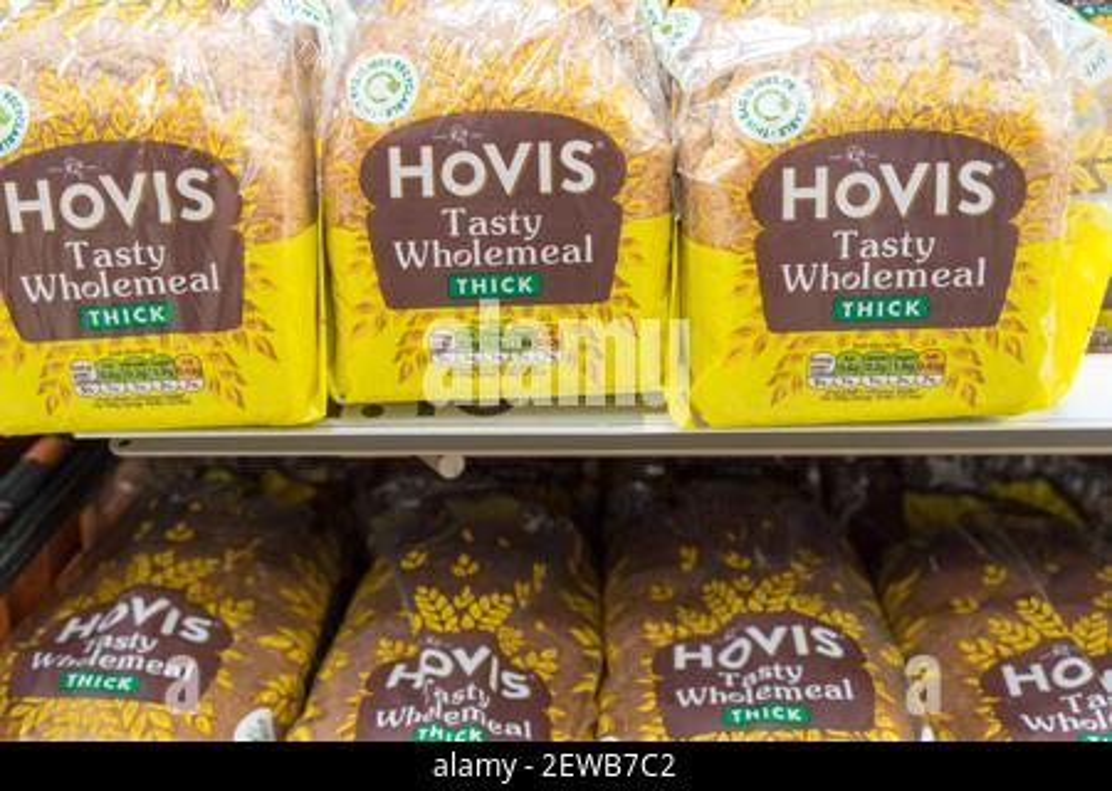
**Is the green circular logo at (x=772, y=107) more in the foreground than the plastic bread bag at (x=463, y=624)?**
Yes.

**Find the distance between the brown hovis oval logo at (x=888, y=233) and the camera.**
Close to 56.6 cm.

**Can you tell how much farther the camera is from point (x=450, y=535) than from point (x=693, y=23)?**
Looks like 14.6 cm.

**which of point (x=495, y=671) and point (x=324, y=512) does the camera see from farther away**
Point (x=324, y=512) is further.

